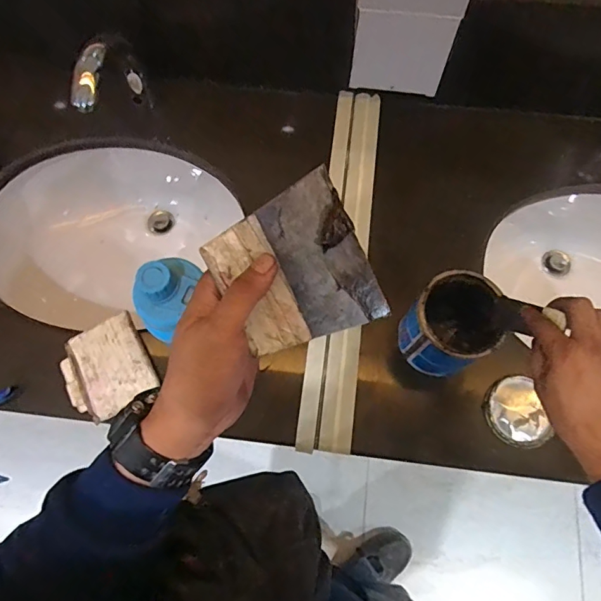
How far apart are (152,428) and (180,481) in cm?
4.9

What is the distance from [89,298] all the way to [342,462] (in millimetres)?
873

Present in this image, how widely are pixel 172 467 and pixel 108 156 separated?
708 millimetres

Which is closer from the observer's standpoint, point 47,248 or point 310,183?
point 310,183

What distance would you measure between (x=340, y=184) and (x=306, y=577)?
0.574 metres

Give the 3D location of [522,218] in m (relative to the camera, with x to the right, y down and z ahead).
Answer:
(0.434, -0.160, 0.887)

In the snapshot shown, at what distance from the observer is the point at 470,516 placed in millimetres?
1353

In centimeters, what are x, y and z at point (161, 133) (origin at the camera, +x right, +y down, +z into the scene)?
(-26.4, -31.7, 86.1)

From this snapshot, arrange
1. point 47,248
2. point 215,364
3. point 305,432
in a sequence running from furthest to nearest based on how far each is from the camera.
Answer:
point 47,248
point 305,432
point 215,364

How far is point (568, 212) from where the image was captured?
34.62 inches

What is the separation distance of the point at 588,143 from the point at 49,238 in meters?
0.998

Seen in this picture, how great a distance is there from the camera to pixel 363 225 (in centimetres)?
71.7

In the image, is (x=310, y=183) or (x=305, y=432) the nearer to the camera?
(x=310, y=183)

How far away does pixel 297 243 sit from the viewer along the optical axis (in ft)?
1.015

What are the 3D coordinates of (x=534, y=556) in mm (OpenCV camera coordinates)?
(686, 751, 1334)

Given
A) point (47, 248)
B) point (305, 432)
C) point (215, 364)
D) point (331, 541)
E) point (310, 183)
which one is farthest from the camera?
point (331, 541)

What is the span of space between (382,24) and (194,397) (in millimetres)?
497

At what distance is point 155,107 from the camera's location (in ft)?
2.711

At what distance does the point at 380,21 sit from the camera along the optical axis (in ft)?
1.768

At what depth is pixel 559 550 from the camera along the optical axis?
1333mm

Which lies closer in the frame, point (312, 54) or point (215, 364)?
point (215, 364)

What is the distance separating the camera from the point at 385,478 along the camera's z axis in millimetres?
1364

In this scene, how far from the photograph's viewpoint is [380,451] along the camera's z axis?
62.1cm
